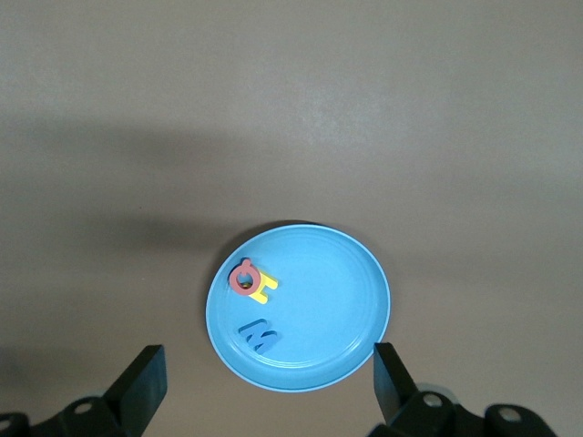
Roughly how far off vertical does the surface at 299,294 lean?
89 deg
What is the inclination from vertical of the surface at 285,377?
50 deg
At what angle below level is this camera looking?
75 deg
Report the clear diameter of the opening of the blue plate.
7 inches
